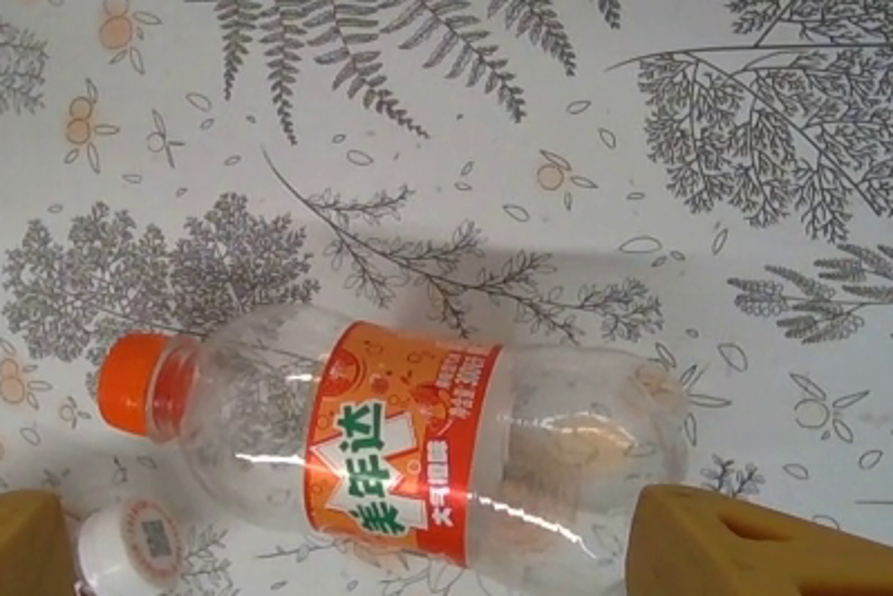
Operator: Suppose the white cap at x=130, y=543 moved straight down the image without any sideways drift. Would it end up in the right half of the frame? Answer in JSON.
Robot: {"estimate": "no"}
Operator: To blur out the white cap at x=130, y=543 for privacy, which half of the image should I blur, right or left? Answer in JSON.
Robot: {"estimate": "left"}
